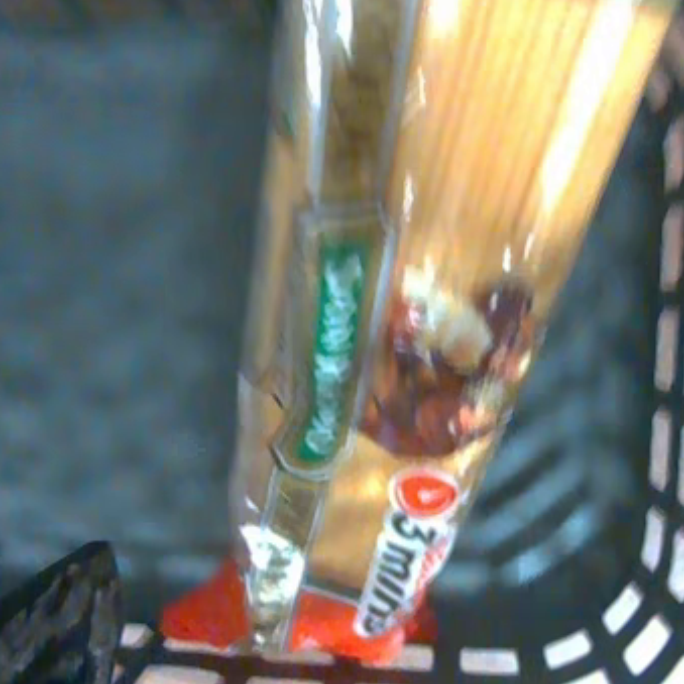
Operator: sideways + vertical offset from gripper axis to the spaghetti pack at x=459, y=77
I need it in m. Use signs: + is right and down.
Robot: (0.007, -0.065)
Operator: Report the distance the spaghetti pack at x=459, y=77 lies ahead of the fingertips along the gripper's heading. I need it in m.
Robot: 0.047
